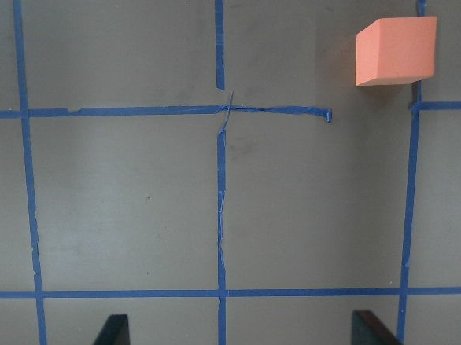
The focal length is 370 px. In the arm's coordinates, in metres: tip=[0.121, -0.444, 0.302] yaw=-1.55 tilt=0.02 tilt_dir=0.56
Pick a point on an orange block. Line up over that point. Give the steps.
Orange block: pixel (395, 49)
Spot straight below the gripper: (225, 213)
Error right in the image ≈ 0.181 m
Error up in the image ≈ 0.181 m
Image right, in the arm's axes = (cos(yaw), sin(yaw)) = (cos(-1.55), sin(-1.55)) = (0.021, -1.000)
Image up, in the arm's axes = (-sin(yaw), cos(yaw)) = (1.000, 0.021)
Move = error right × image right + error up × image up = 0.181 × (0.021, -1.000) + 0.181 × (1.000, 0.021) = (0.185, -0.177) m
Target = tip + move = (0.121, -0.444) + (0.185, -0.177) = (0.306, -0.621) m
Distance to move = √(0.185² + (-0.177)²) = 0.256 m
Lined up to begin with (within 0.02 m)? 0.256 ≥ 0.02, so no
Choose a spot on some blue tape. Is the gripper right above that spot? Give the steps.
Blue tape: pixel (220, 23)
Spot straight below the gripper: (225, 213)
Error right in the image ≈ -0.001 m
Error up in the image ≈ 0.232 m
Image right, in the arm's axes = (cos(yaw), sin(yaw)) = (cos(-1.55), sin(-1.55)) = (0.021, -1.000)
Image up, in the arm's axes = (-sin(yaw), cos(yaw)) = (1.000, 0.021)
Move = error right × image right + error up × image up = -0.001 × (0.021, -1.000) + 0.232 × (1.000, 0.021) = (0.232, 0.006) m
Target = tip + move = (0.121, -0.444) + (0.232, 0.006) = (0.353, -0.438) m
Distance to move = √(0.232² + 0.006²) = 0.232 m
Lined up (within 0.02 m)? 0.232 ≥ 0.02, so no
